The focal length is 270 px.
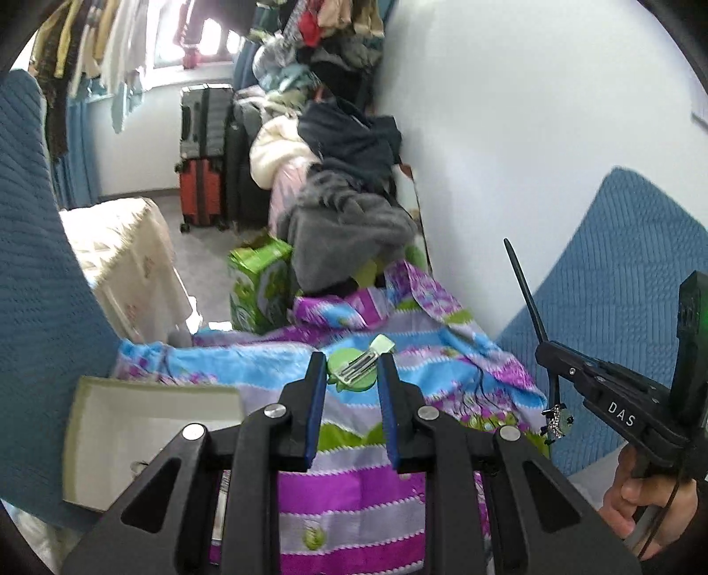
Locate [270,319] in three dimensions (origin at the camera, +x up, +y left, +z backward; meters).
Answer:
(-0.093, 0.277, -0.902)

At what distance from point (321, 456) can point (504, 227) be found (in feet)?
2.050

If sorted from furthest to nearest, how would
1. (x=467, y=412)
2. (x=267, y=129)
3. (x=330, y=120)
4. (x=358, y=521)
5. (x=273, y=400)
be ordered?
1. (x=267, y=129)
2. (x=330, y=120)
3. (x=467, y=412)
4. (x=273, y=400)
5. (x=358, y=521)

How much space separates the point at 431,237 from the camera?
87.9 centimetres

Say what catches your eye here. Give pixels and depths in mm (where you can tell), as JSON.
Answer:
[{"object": "blue quilted cushion", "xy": [619, 310]}, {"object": "green carton", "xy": [259, 282], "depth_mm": 748}, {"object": "green hair clip", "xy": [354, 369], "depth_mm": 122}, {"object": "flowered bedspread", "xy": [354, 508], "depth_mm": 260}, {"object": "cloth-covered table", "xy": [120, 248], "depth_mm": 408}, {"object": "open pale green box", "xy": [128, 437]}]

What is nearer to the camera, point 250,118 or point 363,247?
point 363,247

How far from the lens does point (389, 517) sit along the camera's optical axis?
26.9 cm

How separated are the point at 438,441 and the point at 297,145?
1.048 m

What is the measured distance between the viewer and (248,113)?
1067 millimetres

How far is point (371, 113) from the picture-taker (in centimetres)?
120.8

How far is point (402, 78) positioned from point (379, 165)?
0.587 meters

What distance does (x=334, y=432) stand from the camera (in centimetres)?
35.1

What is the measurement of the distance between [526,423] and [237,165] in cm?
149.7

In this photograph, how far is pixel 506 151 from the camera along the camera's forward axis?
53.3cm

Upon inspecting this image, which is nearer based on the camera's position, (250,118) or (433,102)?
(433,102)

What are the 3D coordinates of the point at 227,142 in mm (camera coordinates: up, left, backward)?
(759, 624, -1126)

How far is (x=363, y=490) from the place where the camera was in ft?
0.963

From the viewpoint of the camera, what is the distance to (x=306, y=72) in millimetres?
986
